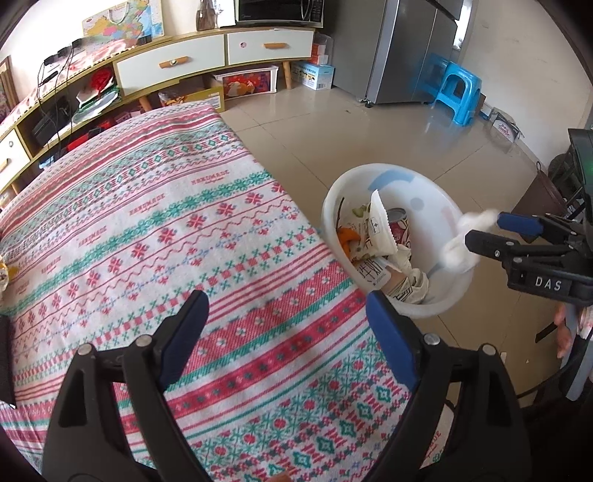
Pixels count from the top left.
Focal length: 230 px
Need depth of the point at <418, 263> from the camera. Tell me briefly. That's 302mm.
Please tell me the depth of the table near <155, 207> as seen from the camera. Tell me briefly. I'd say 187mm.
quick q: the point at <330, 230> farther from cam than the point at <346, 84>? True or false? false
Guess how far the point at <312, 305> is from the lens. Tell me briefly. Maybe 154mm.
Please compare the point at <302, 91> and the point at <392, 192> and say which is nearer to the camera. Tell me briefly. Looks like the point at <392, 192>.
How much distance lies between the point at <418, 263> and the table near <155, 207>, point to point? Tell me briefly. Somewhere around 348mm.
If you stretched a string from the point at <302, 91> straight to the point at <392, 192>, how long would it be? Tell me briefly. Estimated: 1111mm.
